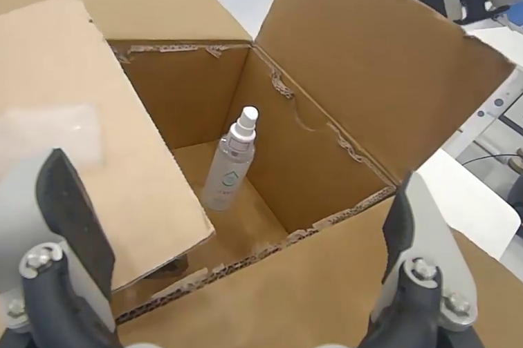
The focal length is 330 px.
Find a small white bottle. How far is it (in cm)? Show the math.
Pixel: (234, 153)
Edge pixels: (216, 152), (250, 164)
Size in pixels = √((250 − 216)² + (164 − 152)²) = 36 px
Physical size ≈ 3.6 cm
Distance from the camera = focal length × physical size ÷ size in pixels = 330 × 3.6 ÷ 36 = 33.0 cm
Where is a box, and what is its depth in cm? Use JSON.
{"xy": [358, 80], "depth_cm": 28.8}
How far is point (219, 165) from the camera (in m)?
0.336
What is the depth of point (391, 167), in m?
0.278
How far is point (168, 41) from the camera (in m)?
0.327
